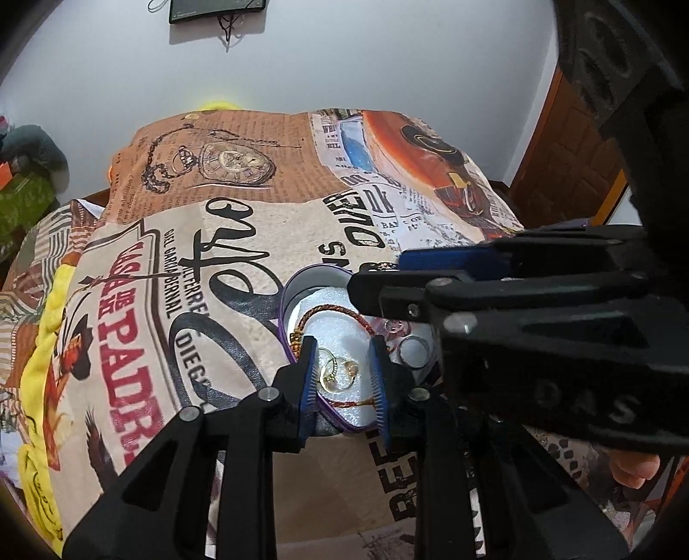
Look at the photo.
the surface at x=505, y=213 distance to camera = 43.9 centimeters.
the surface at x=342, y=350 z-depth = 14.7 centimeters.
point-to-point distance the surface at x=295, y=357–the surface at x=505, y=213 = 48.5 centimeters.
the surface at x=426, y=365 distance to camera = 14.5 centimeters.
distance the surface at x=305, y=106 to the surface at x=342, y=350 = 124.7 centimeters.
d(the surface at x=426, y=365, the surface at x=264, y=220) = 21.0 centimeters.
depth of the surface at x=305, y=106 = 104.7 centimeters.
